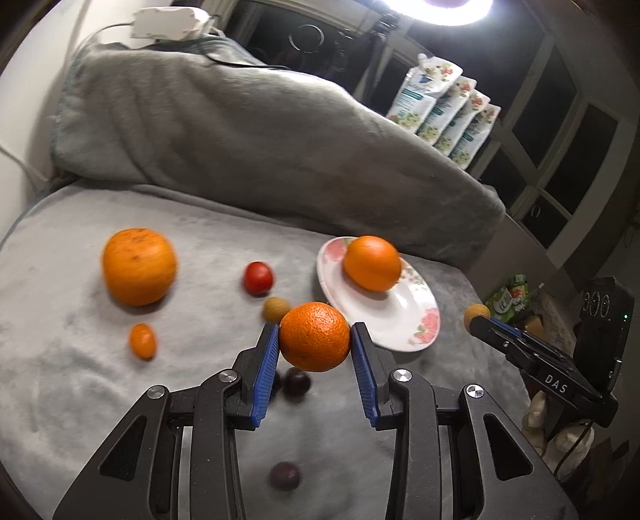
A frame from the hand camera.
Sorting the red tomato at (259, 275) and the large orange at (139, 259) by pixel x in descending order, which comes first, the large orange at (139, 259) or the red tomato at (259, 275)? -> The red tomato
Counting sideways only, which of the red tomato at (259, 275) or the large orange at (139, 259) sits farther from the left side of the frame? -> The red tomato
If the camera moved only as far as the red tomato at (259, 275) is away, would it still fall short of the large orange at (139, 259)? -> No
